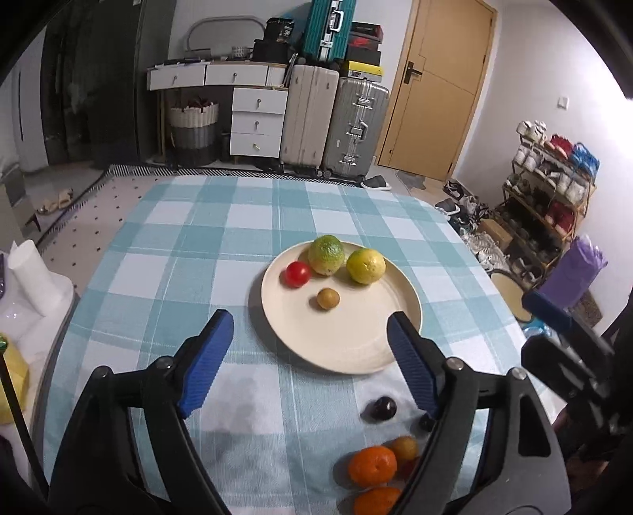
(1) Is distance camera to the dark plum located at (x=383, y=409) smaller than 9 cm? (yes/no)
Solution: No.
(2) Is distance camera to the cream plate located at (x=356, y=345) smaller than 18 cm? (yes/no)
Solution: No.
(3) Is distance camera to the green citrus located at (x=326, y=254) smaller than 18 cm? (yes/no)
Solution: No.
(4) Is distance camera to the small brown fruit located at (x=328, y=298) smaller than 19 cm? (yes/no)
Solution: No.
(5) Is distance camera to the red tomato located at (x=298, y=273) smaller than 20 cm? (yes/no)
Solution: No.
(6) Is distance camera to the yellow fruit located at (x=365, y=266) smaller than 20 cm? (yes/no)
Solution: No.
